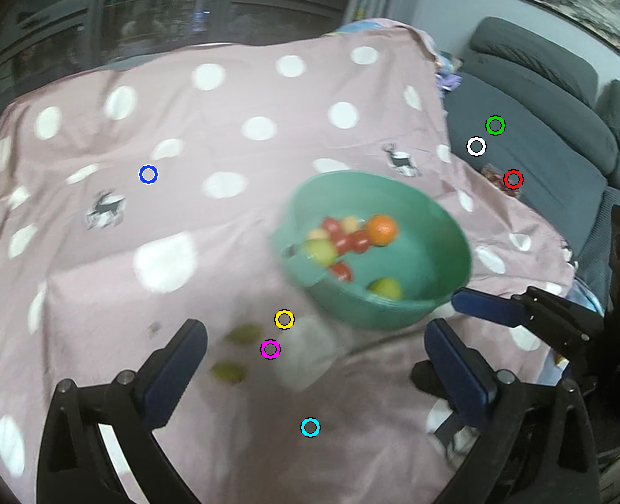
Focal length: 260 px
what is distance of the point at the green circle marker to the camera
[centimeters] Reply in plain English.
The point at the green circle marker is at a depth of 56.4 centimetres.
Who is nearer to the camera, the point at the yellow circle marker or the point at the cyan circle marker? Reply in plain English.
Of the point at the yellow circle marker and the point at the cyan circle marker, the camera is closer to the point at the cyan circle marker.
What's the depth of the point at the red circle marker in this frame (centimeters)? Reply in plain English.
The z-distance from the camera to the point at the red circle marker is 51.9 centimetres.
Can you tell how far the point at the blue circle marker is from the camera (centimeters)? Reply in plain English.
The camera sees the point at the blue circle marker at a depth of 37.9 centimetres.
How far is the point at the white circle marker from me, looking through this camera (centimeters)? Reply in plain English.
The depth of the point at the white circle marker is 57.8 centimetres.
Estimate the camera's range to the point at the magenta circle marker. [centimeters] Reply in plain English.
Looking through the camera, the point at the magenta circle marker is about 22.4 centimetres away.
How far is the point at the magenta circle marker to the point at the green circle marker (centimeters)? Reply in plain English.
Straight-line distance, the point at the magenta circle marker to the point at the green circle marker: 82.8 centimetres.
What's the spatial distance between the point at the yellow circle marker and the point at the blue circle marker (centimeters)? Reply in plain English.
The 3D distance between the point at the yellow circle marker and the point at the blue circle marker comes to 36.0 centimetres.
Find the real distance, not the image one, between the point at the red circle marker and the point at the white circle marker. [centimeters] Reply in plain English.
A straight line from the point at the red circle marker to the point at the white circle marker would be 14.3 centimetres long.
